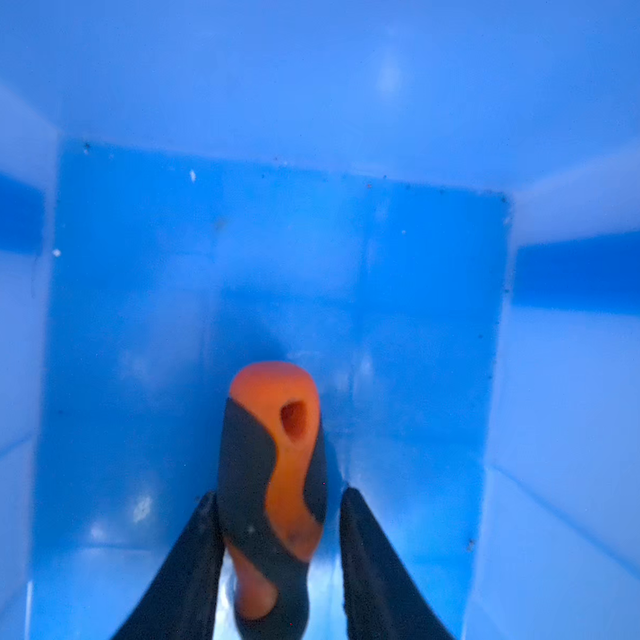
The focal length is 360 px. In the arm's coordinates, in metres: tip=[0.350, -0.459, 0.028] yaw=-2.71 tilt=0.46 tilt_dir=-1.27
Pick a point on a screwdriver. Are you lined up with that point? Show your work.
Screwdriver: pixel (270, 443)
Spot straight below the gripper: (281, 517)
Gap right in the picture ≈ -0.003 m
Gap up in the picture ≈ 0.025 m
Picture right, in the arm's axes = (cos(yaw), sin(yaw)) = (cos(-2.71), sin(-2.71)) = (-0.908, -0.418)
Picture up, in the arm's axes = (-sin(yaw), cos(yaw)) = (0.418, -0.908)
Move = gap right × picture right + gap up × picture up = -0.003 × (-0.908, -0.418) + 0.025 × (0.418, -0.908) = (0.013, -0.021) m
New position = tip + move = (0.350, -0.459) + (0.013, -0.021) = (0.363, -0.480) m
Distance to move = √(0.013² + (-0.021)²) = 0.025 m
Lined up (within 0.02 m)? 0.025 ≥ 0.02, so no
